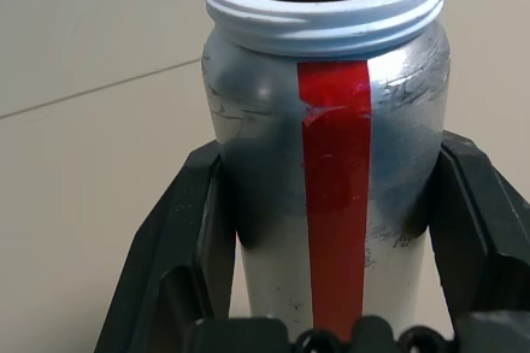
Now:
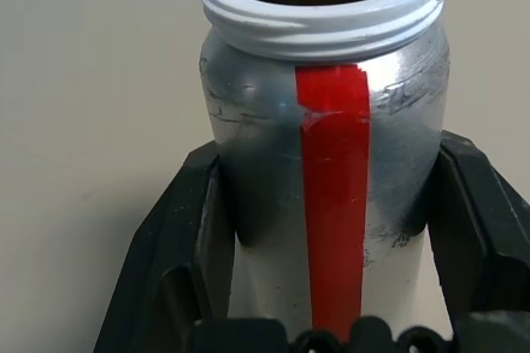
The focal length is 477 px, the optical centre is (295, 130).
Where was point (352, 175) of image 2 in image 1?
moved
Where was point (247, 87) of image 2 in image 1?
moved
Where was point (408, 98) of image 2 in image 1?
moved
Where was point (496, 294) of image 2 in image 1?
on the gripper
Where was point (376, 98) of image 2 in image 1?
moved
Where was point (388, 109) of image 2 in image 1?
moved
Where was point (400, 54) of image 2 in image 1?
moved
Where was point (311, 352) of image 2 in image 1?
on the gripper
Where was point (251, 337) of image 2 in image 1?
on the gripper
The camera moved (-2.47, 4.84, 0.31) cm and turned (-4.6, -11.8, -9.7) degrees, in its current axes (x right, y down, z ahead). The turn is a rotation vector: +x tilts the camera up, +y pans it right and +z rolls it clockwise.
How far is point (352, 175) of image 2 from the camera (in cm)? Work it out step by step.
Same point in image 1: it moved, so can't triangulate
Estimated depth ~ 8.7 cm
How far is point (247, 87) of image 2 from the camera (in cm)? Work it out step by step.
Same point in image 1: it moved, so can't triangulate
Estimated depth ~ 8.3 cm
